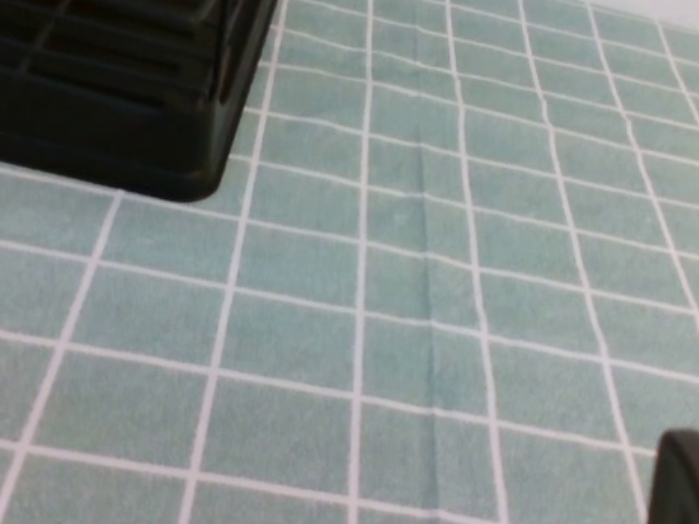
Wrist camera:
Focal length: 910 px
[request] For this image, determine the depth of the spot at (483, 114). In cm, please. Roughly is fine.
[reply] roughly 48 centimeters
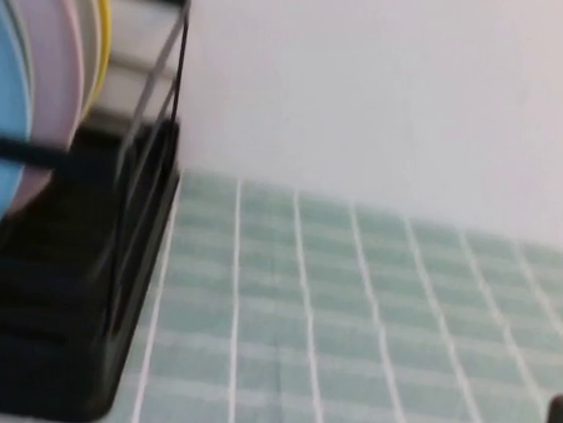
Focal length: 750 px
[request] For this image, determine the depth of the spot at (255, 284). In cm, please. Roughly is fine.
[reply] roughly 52 centimeters
